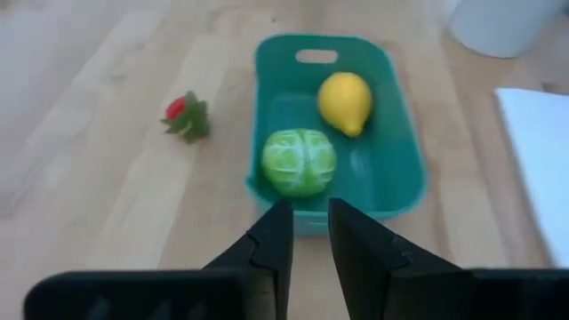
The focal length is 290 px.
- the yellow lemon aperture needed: 4.5 centimeters
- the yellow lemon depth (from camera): 22.6 centimeters
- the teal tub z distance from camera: 22.3 centimeters
